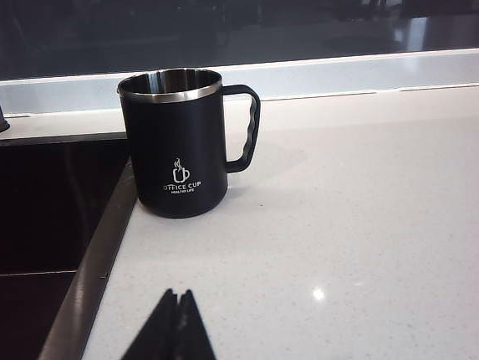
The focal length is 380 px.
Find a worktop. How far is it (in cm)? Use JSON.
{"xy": [345, 209], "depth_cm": 32.0}
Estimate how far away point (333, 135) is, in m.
0.467
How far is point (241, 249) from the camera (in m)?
0.281
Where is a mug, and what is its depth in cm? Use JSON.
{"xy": [173, 142], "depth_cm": 28.9}
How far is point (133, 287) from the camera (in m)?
0.252
